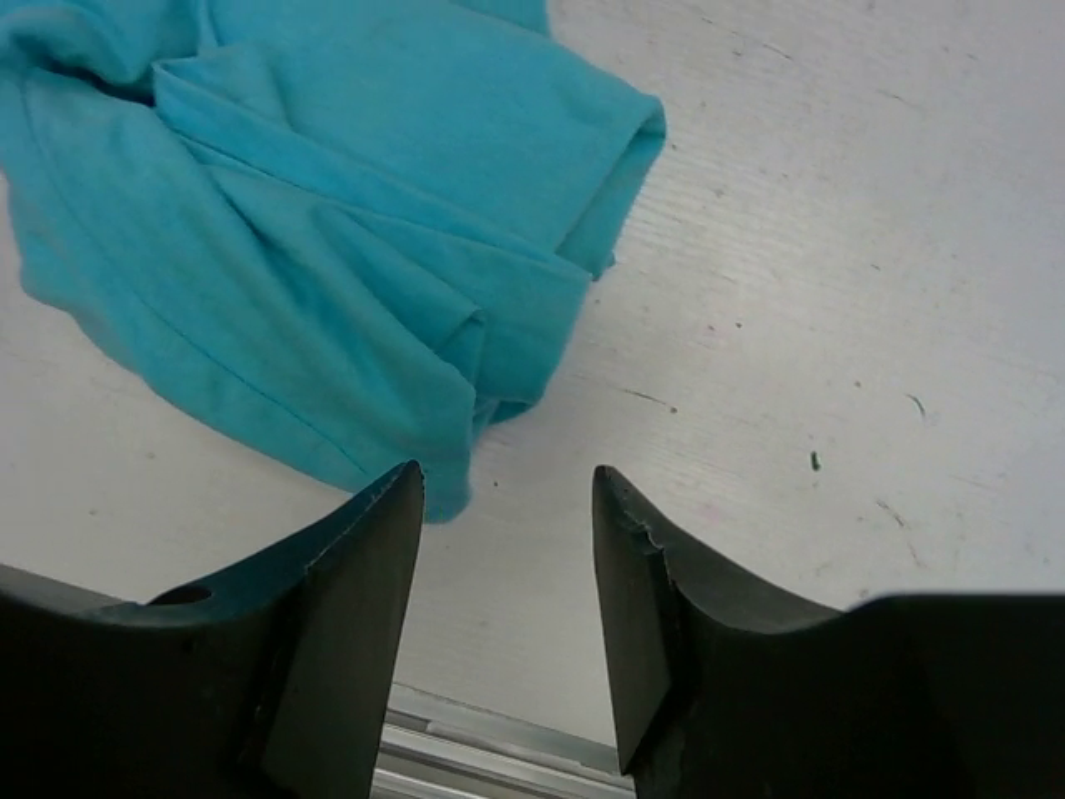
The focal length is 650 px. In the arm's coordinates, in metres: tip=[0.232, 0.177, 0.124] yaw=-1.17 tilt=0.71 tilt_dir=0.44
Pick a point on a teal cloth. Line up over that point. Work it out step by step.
Teal cloth: at (335, 217)
Spot straight below the gripper: (525, 406)
Error right in the image ≈ -0.050 m
Error up in the image ≈ 0.062 m
Image right, in the arm's axes = (cos(yaw), sin(yaw)) = (cos(-1.17), sin(-1.17)) = (0.390, -0.921)
Image up, in the arm's axes = (-sin(yaw), cos(yaw)) = (0.921, 0.390)
Move = error right × image right + error up × image up = -0.050 × (0.390, -0.921) + 0.062 × (0.921, 0.390) = (0.038, 0.070) m
New position = tip + move = (0.232, 0.177) + (0.038, 0.070) = (0.270, 0.247) m
Length of the move = √(0.038² + 0.070²) = 0.080 m
Lined up before the move (within 0.02 m)? 0.080 ≥ 0.02, so no
